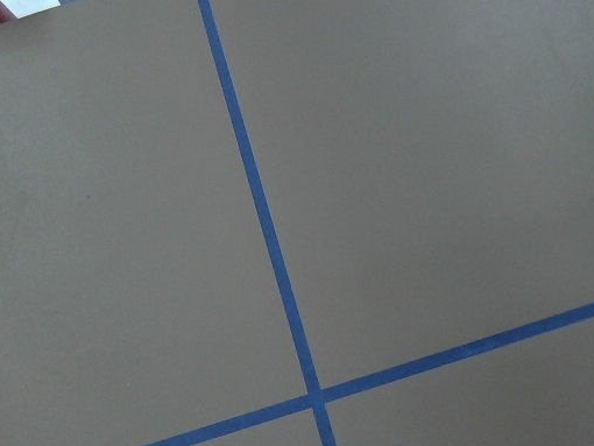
Report the depth value at point (197, 217). Measure in mm. A rough figure will do.
456 mm
What's the depth to point (171, 314)? Measure in mm. A rough figure will do.
438 mm
does point (448, 397) exceed 210 mm in distance from the camera
(yes/no)
yes
Is point (591, 366) nearer the camera than point (29, 110) is? (yes/no)
yes
Compute the depth of point (401, 48) in camera coordinates. Measure in mm. A rough figure will do.
474 mm
